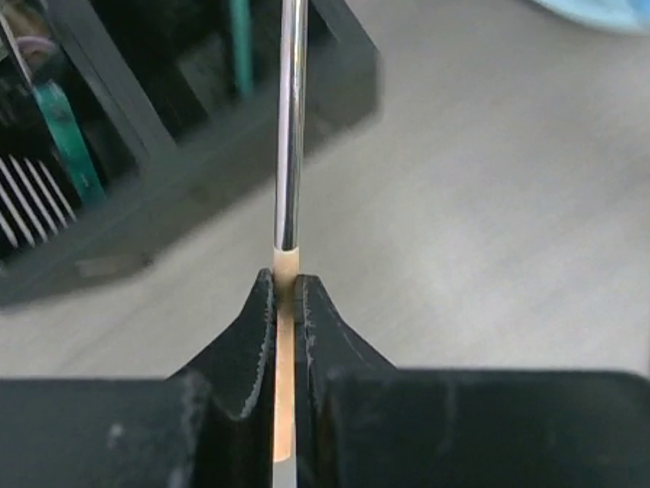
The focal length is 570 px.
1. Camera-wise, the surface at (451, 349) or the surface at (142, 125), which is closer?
the surface at (142, 125)
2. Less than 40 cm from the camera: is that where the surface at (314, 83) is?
yes
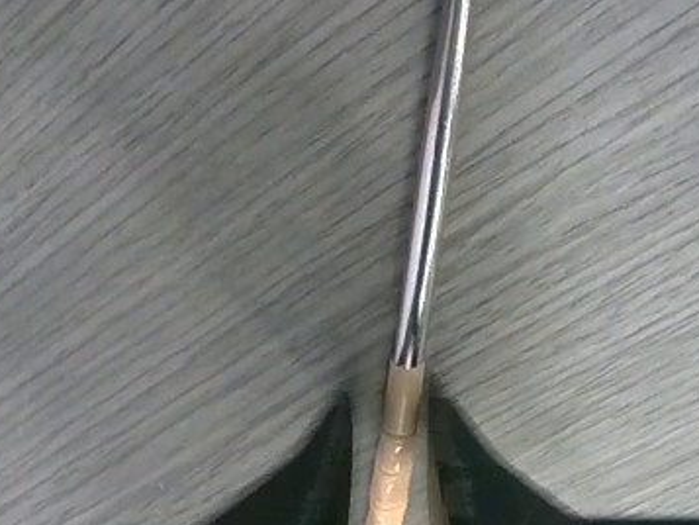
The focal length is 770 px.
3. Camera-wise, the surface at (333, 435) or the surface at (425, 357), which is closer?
the surface at (333, 435)
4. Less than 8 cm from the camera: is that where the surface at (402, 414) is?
no
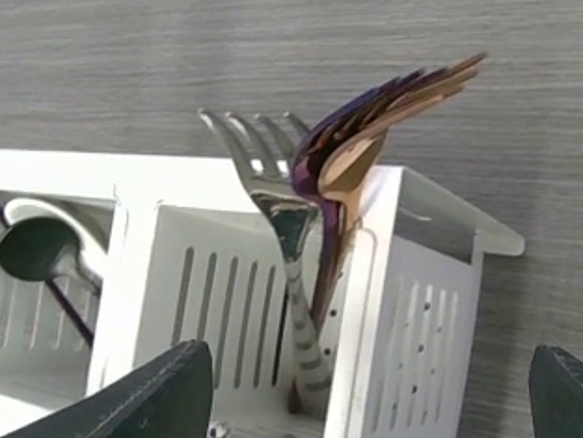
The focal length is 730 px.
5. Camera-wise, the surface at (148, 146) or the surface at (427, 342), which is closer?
the surface at (427, 342)
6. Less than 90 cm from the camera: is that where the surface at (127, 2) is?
yes
